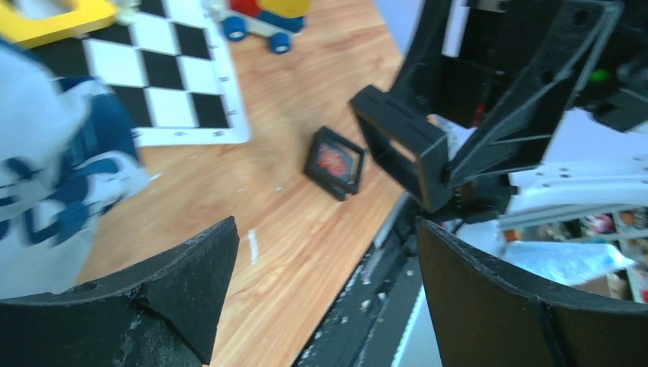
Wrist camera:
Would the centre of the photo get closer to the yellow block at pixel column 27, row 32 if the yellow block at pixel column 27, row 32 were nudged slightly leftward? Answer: no
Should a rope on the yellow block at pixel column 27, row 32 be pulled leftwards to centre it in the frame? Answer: no
